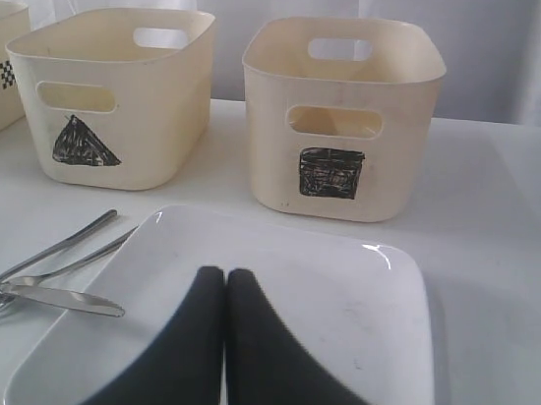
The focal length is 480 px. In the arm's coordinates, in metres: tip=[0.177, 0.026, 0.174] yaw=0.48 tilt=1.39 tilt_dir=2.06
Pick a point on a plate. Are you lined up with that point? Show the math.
Plate: at (325, 298)
Spot straight below the gripper: below the picture
Error right in the picture ≈ 0.069 m
Error up in the picture ≈ 0.177 m
Picture right, in the arm's axes = (cos(yaw), sin(yaw)) = (cos(0.48), sin(0.48)) = (0.887, 0.462)
Picture up, in the arm's axes = (-sin(yaw), cos(yaw)) = (-0.462, 0.887)
Move = error right × picture right + error up × picture up = 0.069 × (0.887, 0.462) + 0.177 × (-0.462, 0.887) = (-0.021, 0.189) m
Goal = tip + move = (0.177, 0.026) + (-0.021, 0.189) = (0.156, 0.215) m
Distance to move = √((-0.021)² + 0.189²) = 0.190 m
Lined up (within 0.02 m)? 0.190 ≥ 0.02, so no
